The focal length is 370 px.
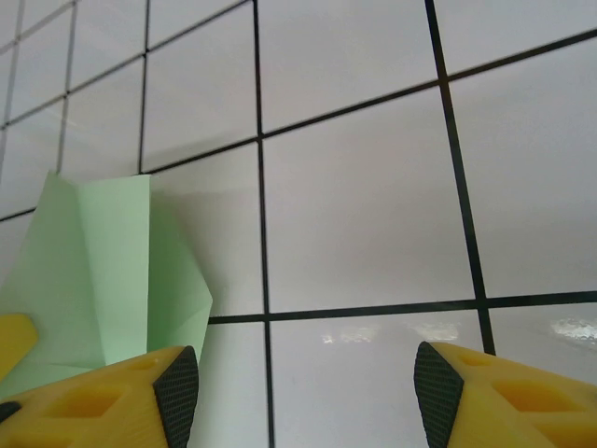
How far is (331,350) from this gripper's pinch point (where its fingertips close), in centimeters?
8.0

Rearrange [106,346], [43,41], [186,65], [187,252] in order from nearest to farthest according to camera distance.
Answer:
1. [106,346]
2. [187,252]
3. [186,65]
4. [43,41]

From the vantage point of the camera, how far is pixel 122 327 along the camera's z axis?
0.179 metres

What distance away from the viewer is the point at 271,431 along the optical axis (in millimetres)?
175

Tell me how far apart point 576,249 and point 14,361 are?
0.223 meters

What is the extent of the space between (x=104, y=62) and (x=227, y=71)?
0.460ft

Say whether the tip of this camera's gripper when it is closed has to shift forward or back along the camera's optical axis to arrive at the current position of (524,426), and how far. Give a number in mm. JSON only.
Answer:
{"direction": "back", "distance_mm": 37}

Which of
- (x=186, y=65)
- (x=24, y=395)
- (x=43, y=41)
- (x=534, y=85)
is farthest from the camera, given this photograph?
(x=43, y=41)

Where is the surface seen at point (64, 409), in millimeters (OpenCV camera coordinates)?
(-42, 33, 66)

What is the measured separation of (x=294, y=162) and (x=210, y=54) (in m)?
0.109

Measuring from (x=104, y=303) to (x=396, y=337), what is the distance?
0.470ft

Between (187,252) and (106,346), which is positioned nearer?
(106,346)

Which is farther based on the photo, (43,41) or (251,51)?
(43,41)

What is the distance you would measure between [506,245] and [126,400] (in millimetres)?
140

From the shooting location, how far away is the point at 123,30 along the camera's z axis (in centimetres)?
29.7

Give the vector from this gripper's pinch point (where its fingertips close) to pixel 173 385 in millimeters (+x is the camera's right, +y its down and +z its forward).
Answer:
(-29, -1, -14)

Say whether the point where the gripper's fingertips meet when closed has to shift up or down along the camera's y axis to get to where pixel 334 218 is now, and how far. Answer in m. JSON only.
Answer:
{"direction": "up", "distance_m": 0.039}

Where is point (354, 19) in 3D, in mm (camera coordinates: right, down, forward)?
(30, -112, 196)

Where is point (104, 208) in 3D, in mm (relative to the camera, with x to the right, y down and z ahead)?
(-100, -10, 189)

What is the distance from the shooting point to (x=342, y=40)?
0.197 meters

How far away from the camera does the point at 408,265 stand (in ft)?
0.526

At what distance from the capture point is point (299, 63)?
208mm

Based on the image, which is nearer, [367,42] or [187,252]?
[367,42]

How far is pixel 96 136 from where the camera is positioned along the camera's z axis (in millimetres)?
288

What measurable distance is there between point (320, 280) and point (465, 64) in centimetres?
11.9

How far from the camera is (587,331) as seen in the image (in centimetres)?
12.8

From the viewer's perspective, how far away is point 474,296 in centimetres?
14.6
